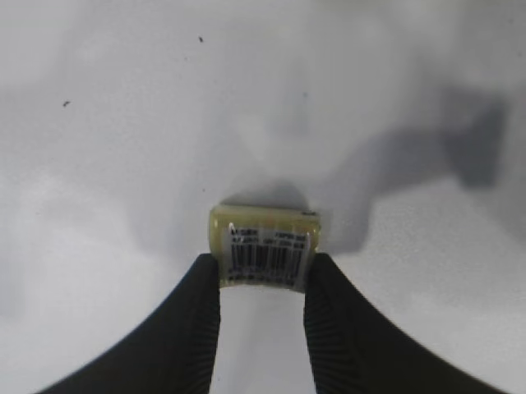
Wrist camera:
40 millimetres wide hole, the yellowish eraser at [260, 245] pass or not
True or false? true
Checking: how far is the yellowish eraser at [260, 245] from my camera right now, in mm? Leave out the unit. 112
